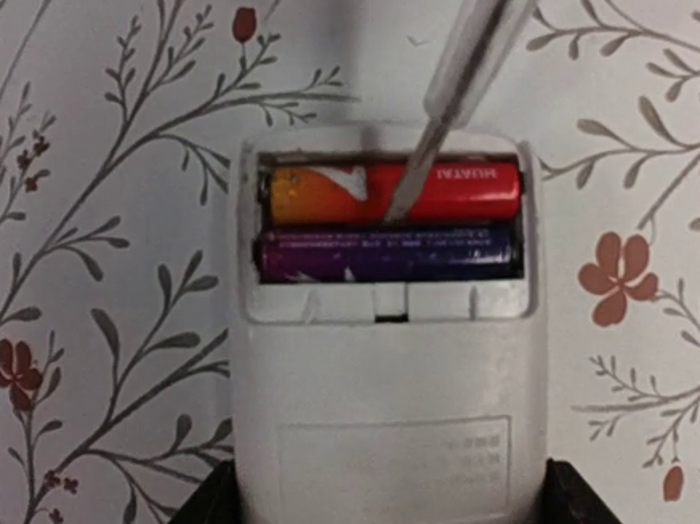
Q: If some code reports x(the dark purple battery at pixel (466, 252)) > x(the red-orange battery at pixel (309, 196)) for this photo, which way across the image, right or left, does its x-axis run?
A: Right
Q: To reach the dark purple battery at pixel (466, 252) starting at the red-orange battery at pixel (309, 196), which would be the wrong way to move in the image, right or left?
A: Left
